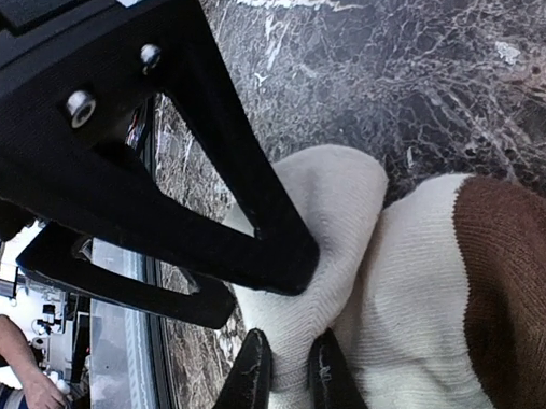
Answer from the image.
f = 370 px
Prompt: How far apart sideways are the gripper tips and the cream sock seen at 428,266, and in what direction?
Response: right 1.2 inches

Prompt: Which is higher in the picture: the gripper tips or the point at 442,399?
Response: the gripper tips

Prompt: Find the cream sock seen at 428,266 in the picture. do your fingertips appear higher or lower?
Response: lower

